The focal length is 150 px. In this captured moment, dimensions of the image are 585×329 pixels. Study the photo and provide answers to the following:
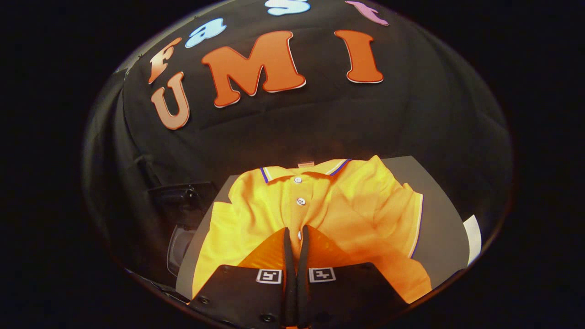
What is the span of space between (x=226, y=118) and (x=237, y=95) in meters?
0.127

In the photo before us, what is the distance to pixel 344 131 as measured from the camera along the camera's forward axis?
0.578 m

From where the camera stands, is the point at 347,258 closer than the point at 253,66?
Yes

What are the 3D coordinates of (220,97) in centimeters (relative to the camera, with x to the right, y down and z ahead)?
(-30.7, -34.0, 48.2)

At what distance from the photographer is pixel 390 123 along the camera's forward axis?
0.522m

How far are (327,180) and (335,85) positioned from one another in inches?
18.30

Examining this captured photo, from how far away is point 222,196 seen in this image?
10.36 inches

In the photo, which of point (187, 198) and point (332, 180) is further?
point (187, 198)

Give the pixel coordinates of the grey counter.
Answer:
(439, 228)

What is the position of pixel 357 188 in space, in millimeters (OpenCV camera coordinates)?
(78, 25, 179)

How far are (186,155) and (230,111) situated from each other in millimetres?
447

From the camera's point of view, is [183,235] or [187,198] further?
[183,235]

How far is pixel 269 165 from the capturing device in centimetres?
71.7

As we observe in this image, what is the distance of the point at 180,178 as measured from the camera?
2.813 feet

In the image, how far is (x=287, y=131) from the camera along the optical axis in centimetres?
59.4

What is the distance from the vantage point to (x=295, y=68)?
1.360 feet

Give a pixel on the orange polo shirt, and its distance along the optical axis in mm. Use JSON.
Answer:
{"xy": [328, 205], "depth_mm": 168}

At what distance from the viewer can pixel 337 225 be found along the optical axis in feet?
0.459

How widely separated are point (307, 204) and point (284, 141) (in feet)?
1.640
